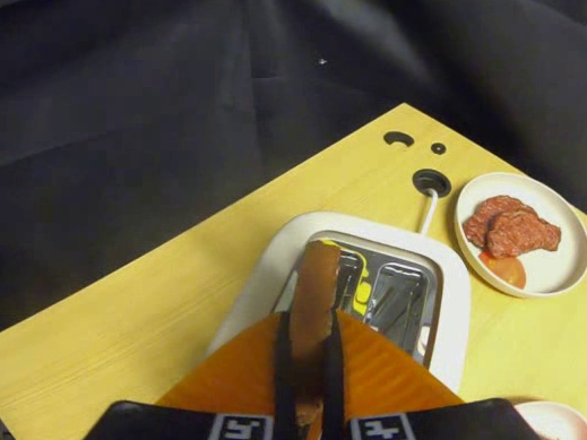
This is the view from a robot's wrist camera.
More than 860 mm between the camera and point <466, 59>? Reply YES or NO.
NO
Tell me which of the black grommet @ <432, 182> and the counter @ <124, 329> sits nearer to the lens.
the counter
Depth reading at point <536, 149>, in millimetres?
487 mm
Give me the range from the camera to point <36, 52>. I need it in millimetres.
457 mm
